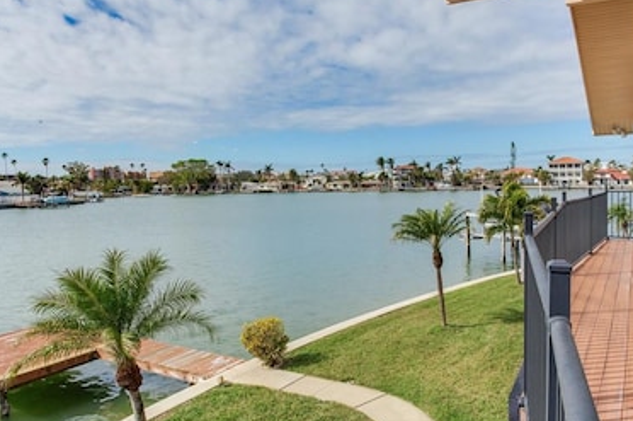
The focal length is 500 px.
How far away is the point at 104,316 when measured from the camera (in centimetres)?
754

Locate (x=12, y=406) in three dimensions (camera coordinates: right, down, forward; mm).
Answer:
(-8432, 5466, 14656)

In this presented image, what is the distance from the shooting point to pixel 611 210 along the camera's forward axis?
15643 millimetres

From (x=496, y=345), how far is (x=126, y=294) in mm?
8225

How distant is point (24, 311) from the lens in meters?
24.0

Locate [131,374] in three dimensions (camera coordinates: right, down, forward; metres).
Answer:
(-2.70, 2.41, 7.62)

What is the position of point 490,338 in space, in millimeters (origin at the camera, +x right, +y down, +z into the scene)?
(4323, 3145, 12147)

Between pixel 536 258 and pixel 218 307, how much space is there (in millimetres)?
21841

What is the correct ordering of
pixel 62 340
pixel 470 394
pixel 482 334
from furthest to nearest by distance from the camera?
pixel 482 334
pixel 470 394
pixel 62 340

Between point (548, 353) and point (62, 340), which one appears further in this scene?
point (62, 340)

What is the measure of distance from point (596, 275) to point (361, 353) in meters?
5.99

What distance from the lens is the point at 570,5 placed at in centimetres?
443

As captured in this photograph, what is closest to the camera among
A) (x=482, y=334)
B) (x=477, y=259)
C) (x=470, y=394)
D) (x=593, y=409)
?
(x=593, y=409)

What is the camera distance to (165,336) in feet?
60.9

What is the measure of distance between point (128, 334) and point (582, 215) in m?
7.97

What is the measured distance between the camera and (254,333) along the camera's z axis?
12.5 meters

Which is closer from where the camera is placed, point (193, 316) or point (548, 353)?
point (548, 353)

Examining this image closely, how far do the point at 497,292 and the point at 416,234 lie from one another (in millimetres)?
4003

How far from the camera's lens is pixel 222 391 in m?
11.2

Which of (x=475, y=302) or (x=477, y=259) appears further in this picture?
(x=477, y=259)

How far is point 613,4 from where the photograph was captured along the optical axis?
4.66m

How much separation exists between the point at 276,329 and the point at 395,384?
345cm

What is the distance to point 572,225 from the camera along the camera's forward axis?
24.9 ft
